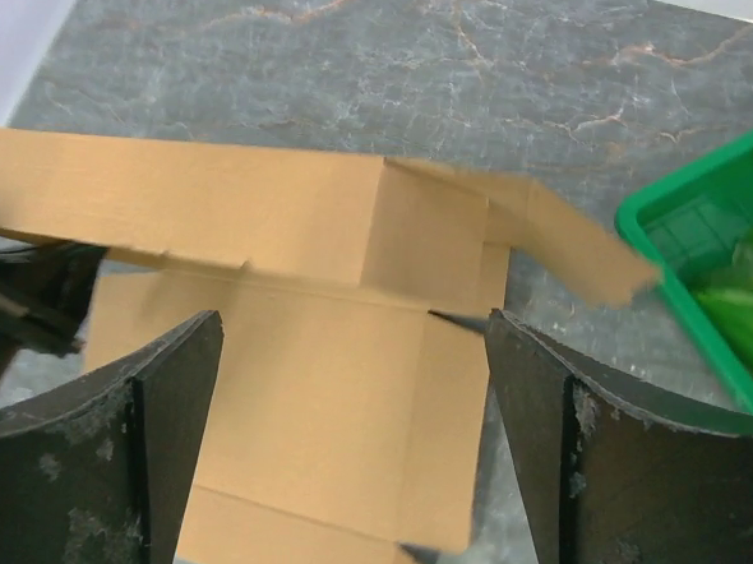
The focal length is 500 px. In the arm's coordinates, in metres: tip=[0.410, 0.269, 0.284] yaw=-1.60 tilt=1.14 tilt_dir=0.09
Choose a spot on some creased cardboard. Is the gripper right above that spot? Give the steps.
Creased cardboard: at (340, 444)
Where the gripper would land: (437, 358)
Offset right in the image ≈ -0.083 m
Offset up in the image ≈ -0.068 m
Image right, in the arm's axes = (cos(yaw), sin(yaw)) = (cos(-1.60), sin(-1.60)) = (-0.029, -1.000)
Image up, in the arm's axes = (-sin(yaw), cos(yaw)) = (1.000, -0.029)
Move = offset right × image right + offset up × image up = -0.083 × (-0.029, -1.000) + (-0.068) × (1.000, -0.029) = (-0.066, 0.085) m
Target = tip + move = (0.410, 0.269) + (-0.066, 0.085) = (0.344, 0.354) m
Length of the move = √((-0.066)² + 0.085²) = 0.108 m
Lined up (within 0.02 m)? 0.108 ≥ 0.02, so no
